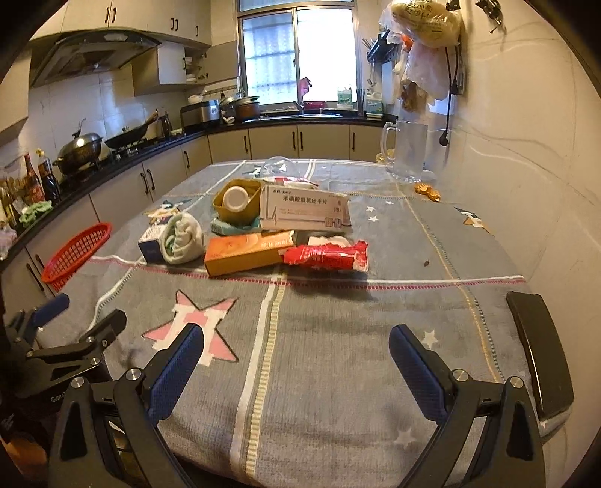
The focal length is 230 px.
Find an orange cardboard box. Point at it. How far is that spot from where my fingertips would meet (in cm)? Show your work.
Where the fingertips would meet: at (298, 322), depth ≈ 12.9 cm
Orange cardboard box: at (246, 252), depth ≈ 24.1 cm
Ahead = object depth − fingertip depth = 24.1 − 12.9 = 11.2 cm
Right of the fingertips ≈ -5.4 cm
Down from the fingertips ≈ -4.3 cm
Distance = √(ahead² + right² + down²) = √(11.2² + (-5.4)² + (-4.3)²) = 13.2 cm
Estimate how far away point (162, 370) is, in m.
0.066
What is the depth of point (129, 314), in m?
0.199
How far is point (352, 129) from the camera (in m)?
1.382
